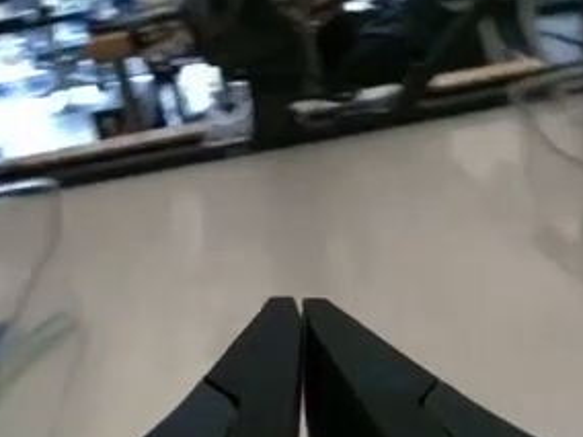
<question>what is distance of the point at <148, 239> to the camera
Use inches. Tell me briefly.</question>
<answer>The distance from the camera to the point at <148, 239> is 24.8 inches.</answer>
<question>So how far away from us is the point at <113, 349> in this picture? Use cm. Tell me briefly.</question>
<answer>From where the picture was taken, the point at <113, 349> is about 46.0 centimeters away.</answer>
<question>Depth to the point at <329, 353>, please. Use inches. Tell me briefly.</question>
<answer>The point at <329, 353> is at a depth of 3.3 inches.</answer>
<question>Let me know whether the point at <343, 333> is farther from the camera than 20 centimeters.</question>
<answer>No.</answer>
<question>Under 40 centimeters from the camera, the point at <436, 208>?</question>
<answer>No.</answer>
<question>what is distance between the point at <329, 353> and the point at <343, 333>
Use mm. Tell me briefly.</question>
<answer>The real-world distance between the point at <329, 353> and the point at <343, 333> is approximately 8 millimeters.</answer>
